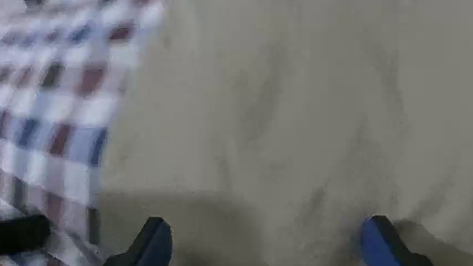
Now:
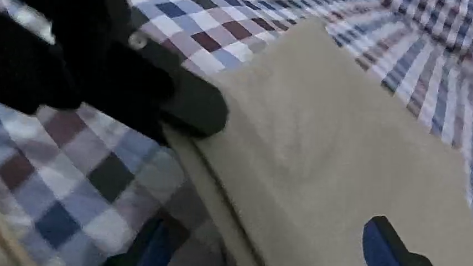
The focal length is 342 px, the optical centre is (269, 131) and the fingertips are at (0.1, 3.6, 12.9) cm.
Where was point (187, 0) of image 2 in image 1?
[95, 11]
